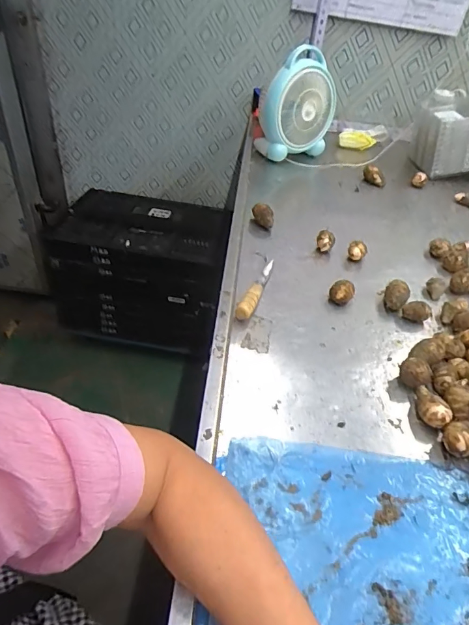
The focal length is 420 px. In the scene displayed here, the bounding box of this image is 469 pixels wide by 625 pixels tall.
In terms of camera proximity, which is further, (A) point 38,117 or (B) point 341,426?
(A) point 38,117

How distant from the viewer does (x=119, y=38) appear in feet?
4.278

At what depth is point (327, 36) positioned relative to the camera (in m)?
1.234

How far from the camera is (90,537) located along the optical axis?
27.2cm

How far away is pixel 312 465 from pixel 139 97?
136.8 cm

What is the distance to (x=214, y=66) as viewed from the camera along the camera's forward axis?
1.356m

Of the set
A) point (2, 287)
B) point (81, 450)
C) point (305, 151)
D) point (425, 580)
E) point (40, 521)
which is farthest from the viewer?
point (2, 287)

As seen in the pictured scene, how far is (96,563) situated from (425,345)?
1.075 metres

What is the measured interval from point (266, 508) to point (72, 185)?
157.3 centimetres

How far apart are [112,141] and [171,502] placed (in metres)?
1.477

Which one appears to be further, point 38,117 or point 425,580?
point 38,117

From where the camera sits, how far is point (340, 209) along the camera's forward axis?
99.7 centimetres

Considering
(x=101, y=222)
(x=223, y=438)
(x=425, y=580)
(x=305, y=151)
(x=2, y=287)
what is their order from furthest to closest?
1. (x=2, y=287)
2. (x=101, y=222)
3. (x=305, y=151)
4. (x=223, y=438)
5. (x=425, y=580)

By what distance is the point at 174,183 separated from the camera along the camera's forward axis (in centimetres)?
158.4

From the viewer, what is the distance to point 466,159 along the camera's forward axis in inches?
43.56

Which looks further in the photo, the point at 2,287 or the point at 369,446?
the point at 2,287

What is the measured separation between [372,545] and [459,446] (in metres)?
0.160

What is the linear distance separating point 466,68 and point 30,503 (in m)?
1.537

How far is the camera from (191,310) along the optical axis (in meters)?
1.401

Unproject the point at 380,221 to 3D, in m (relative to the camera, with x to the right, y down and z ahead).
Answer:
(0.340, -0.213, 0.970)

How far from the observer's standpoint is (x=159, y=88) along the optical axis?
138.7 cm

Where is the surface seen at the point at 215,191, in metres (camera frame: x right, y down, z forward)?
(-0.070, -0.460, 1.579)

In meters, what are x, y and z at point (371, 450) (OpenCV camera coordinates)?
(0.164, 0.164, 0.497)
